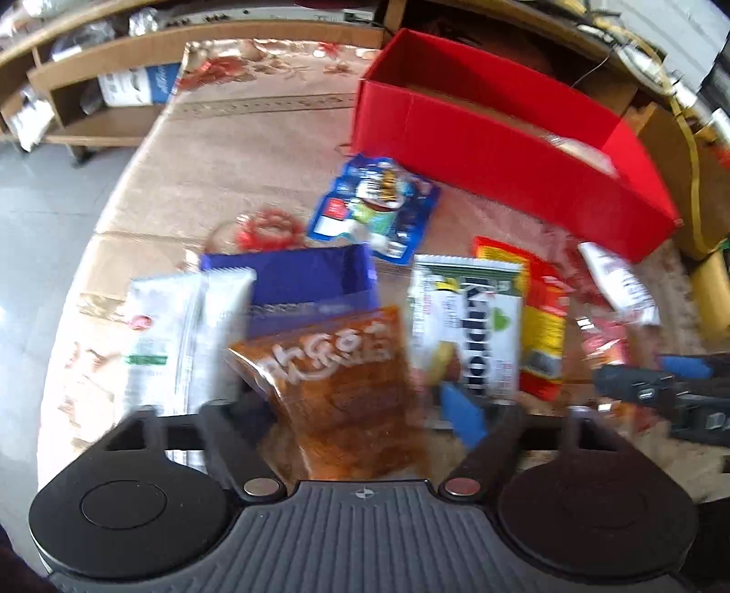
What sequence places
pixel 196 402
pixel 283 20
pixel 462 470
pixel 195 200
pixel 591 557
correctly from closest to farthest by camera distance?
pixel 591 557 → pixel 462 470 → pixel 196 402 → pixel 195 200 → pixel 283 20

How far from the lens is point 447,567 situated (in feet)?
0.132

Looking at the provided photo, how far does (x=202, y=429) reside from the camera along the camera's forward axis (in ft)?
0.269

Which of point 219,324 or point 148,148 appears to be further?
point 148,148

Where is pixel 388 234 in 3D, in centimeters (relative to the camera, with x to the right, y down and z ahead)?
(1.4, -4.4, 20.1)

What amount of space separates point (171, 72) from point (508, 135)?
0.578 m

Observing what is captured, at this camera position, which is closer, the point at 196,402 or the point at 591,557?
the point at 591,557

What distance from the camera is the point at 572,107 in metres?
0.292

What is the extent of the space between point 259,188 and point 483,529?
22.9 centimetres

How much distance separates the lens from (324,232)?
0.666 feet

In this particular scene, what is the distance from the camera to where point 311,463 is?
0.386 feet

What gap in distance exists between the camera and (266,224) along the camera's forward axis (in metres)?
0.204

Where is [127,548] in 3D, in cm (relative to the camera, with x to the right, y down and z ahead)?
(-3.9, 4.0, 3.5)

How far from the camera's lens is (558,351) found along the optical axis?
0.172 metres

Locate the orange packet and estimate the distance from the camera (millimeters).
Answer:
[338,388], 127 millimeters

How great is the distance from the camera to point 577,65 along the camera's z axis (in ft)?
1.320

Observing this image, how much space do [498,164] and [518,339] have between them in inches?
5.32

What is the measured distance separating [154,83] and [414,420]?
27.25 inches
